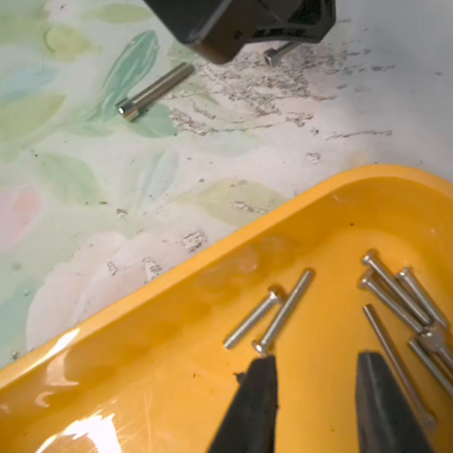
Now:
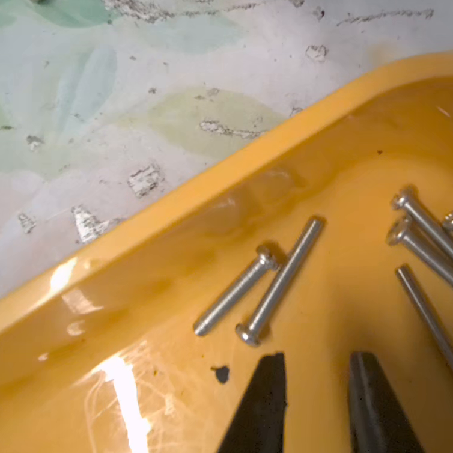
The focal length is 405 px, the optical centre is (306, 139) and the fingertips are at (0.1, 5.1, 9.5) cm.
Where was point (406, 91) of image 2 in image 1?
[363, 184]
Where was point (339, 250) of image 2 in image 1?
[324, 292]
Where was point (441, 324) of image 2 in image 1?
[394, 346]
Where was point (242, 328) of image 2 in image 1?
[256, 343]
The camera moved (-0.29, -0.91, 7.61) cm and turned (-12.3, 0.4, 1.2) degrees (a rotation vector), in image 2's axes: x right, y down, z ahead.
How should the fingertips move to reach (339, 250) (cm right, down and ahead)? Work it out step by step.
Match in image 1: (324, 292)
Lens distortion: small, but non-square pixels can throw off triangulation
Depth: about 14.3 cm
Right of the camera: about 1.2 cm
Down from the camera: about 3.7 cm
Offset = (right, down, depth) - fingertips = (1.2, 3.7, 14.3) - (0.1, 5.1, 9.5) = (1.1, -1.4, 4.8) cm
Between the fingers? no
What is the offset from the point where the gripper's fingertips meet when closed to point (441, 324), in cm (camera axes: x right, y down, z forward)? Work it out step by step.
Match in image 1: (394, 346)
Lens distortion: small, but non-square pixels can throw off triangulation
Depth: about 13.9 cm
Right of the camera: about 4.6 cm
Down from the camera: about 5.9 cm
Offset = (right, down, depth) - fingertips = (4.6, 5.9, 13.9) - (0.1, 5.1, 9.5) = (4.5, 0.8, 4.4) cm
Between the fingers? no
